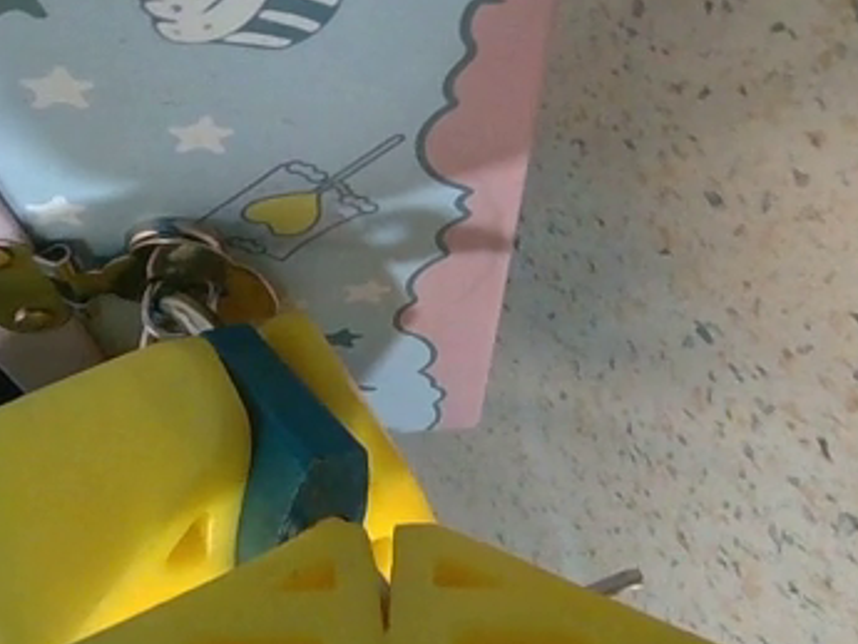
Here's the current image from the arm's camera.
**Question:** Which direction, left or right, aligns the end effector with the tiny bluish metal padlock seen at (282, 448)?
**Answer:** Left

